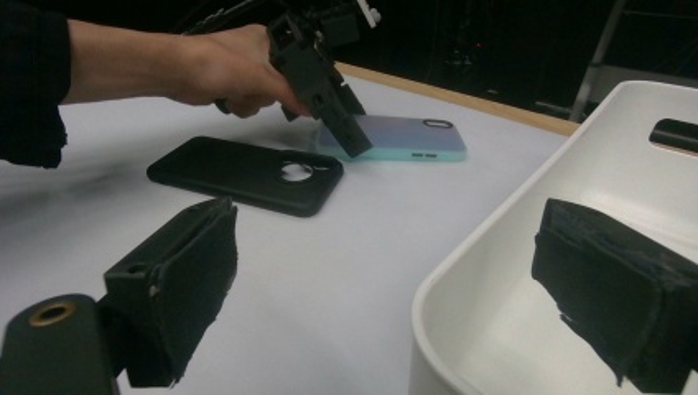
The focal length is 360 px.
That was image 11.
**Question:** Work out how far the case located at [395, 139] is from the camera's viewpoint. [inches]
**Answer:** Looking through the camera, the case located at [395, 139] is about 13.8 inches away.

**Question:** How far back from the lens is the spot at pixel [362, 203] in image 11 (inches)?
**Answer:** Measured from the camera, the spot at pixel [362, 203] in image 11 is 11.5 inches away.

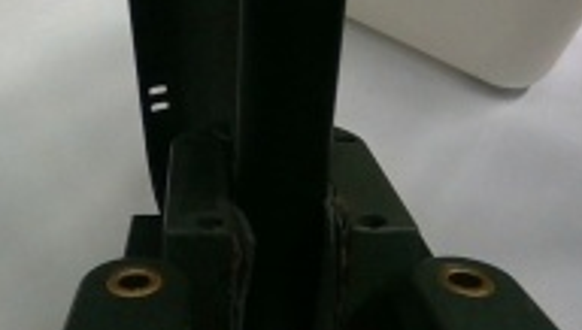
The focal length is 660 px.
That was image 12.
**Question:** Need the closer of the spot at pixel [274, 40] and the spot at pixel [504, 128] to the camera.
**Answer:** Measured from the camera, the closer of the spot at pixel [274, 40] and the spot at pixel [504, 128] is the spot at pixel [274, 40].

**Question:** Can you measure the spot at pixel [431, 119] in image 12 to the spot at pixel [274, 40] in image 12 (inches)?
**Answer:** The real-world distance between the spot at pixel [431, 119] in image 12 and the spot at pixel [274, 40] in image 12 is approximately 8.7 inches.

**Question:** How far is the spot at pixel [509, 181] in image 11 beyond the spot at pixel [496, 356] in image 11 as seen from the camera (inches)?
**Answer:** The distance from the camera to the spot at pixel [509, 181] in image 11 exceeds that to the spot at pixel [496, 356] in image 11 by 5.2 inches.

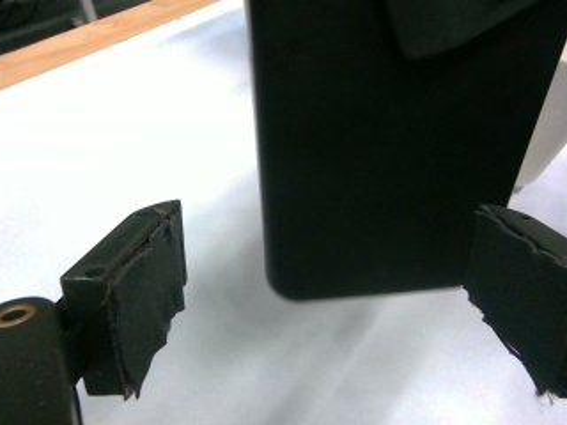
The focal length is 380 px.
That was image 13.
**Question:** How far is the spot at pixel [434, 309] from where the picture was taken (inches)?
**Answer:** The scene depth at the spot at pixel [434, 309] is 8.1 inches.

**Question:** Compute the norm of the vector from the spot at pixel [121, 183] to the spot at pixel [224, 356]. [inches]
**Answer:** The distance of the spot at pixel [121, 183] from the spot at pixel [224, 356] is about 5.4 inches.

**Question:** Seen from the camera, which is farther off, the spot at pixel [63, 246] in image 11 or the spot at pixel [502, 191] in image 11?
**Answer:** Between the spot at pixel [63, 246] in image 11 and the spot at pixel [502, 191] in image 11, the one lying at greater depth is the spot at pixel [502, 191] in image 11.

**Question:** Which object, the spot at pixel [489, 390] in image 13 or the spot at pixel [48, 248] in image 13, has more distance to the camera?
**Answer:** Of the spot at pixel [489, 390] in image 13 and the spot at pixel [48, 248] in image 13, the more remote from the camera is the spot at pixel [48, 248] in image 13.

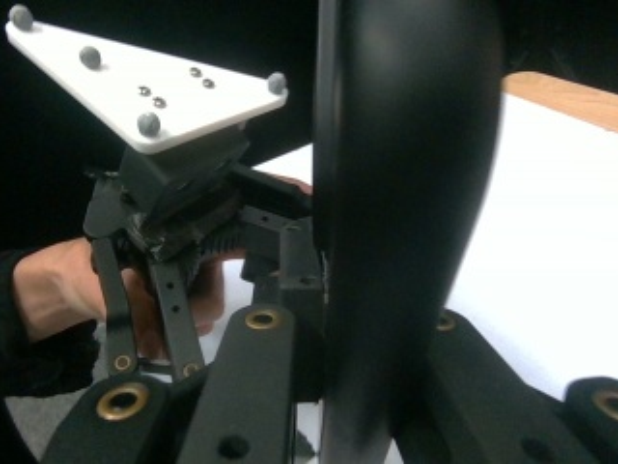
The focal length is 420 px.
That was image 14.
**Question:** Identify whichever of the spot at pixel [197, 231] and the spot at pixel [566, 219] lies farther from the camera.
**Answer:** Of the spot at pixel [197, 231] and the spot at pixel [566, 219], the more remote from the camera is the spot at pixel [566, 219].

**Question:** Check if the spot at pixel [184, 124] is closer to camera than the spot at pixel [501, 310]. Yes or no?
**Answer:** yes

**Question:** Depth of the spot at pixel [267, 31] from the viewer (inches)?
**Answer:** The spot at pixel [267, 31] is at a depth of 37.3 inches.

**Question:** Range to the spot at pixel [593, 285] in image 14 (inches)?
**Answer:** The range from the camera to the spot at pixel [593, 285] in image 14 is 11.5 inches.

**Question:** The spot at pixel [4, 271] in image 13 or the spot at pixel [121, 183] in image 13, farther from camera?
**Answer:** For the spot at pixel [4, 271] in image 13 versus the spot at pixel [121, 183] in image 13, the deeper object is the spot at pixel [121, 183] in image 13.

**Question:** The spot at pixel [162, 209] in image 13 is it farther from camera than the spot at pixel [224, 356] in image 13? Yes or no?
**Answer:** no

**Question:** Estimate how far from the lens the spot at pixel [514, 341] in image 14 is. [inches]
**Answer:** From where the picture was taken, the spot at pixel [514, 341] in image 14 is about 10.7 inches away.

